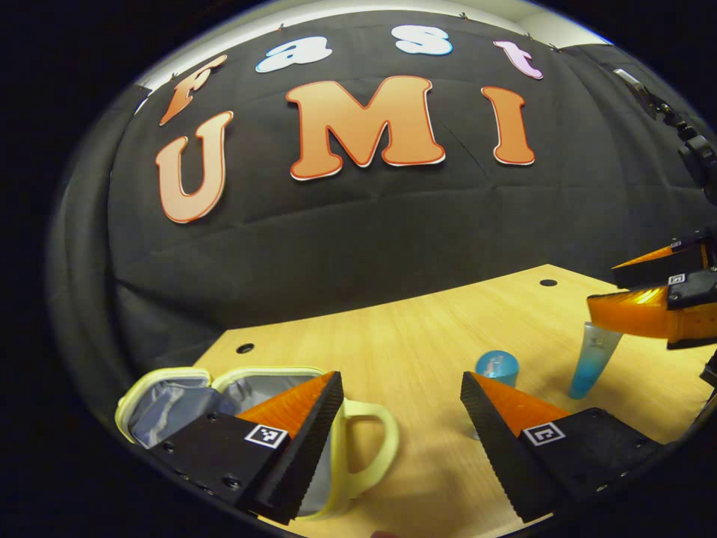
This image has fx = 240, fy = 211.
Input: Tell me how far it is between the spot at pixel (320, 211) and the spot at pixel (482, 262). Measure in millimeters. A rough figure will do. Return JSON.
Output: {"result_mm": 480}
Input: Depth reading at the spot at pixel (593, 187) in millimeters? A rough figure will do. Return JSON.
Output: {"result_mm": 517}
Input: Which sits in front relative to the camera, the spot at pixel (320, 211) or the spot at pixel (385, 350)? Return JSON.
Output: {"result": "spot at pixel (385, 350)"}
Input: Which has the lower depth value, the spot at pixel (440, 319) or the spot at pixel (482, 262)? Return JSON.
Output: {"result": "spot at pixel (440, 319)"}
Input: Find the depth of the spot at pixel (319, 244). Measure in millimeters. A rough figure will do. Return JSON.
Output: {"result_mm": 597}
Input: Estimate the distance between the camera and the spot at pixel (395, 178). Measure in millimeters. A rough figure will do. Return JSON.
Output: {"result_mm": 541}
